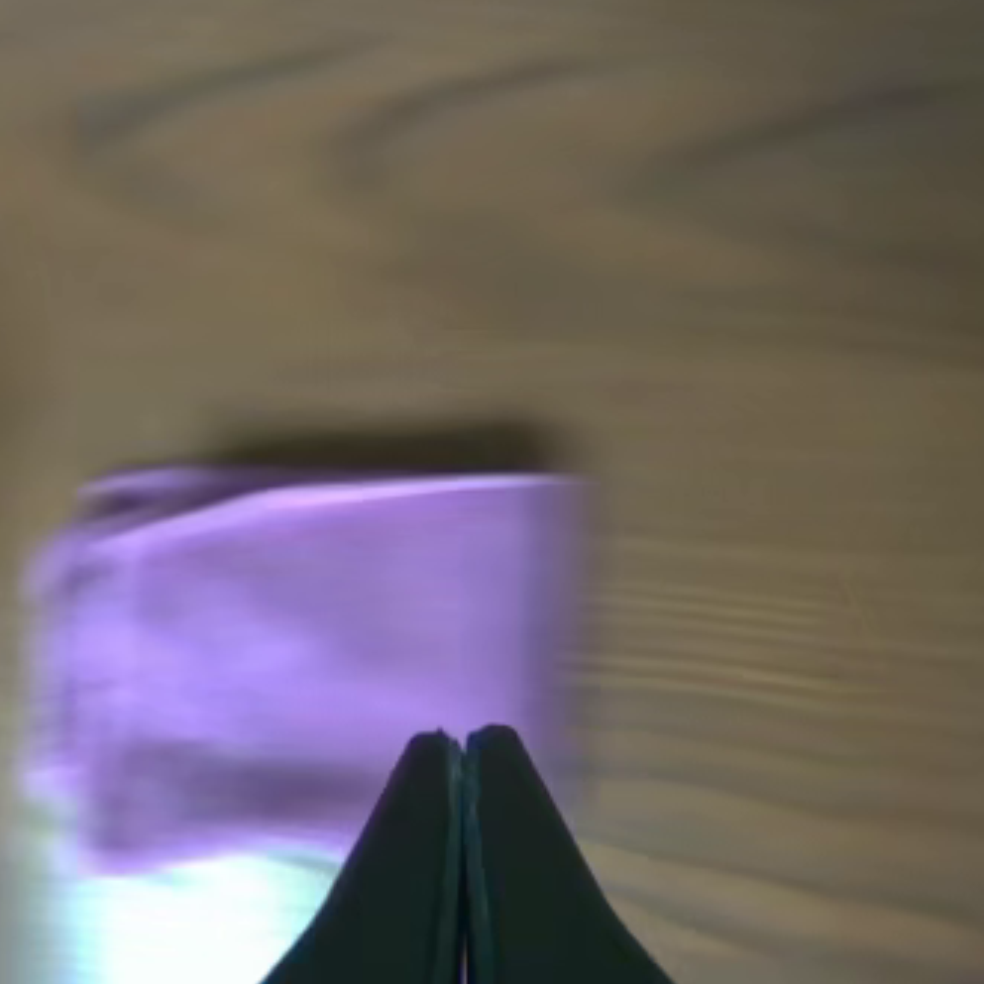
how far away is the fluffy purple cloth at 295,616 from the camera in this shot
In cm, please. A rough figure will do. About 32 cm
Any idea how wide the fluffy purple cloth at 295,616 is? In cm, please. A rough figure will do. About 12 cm
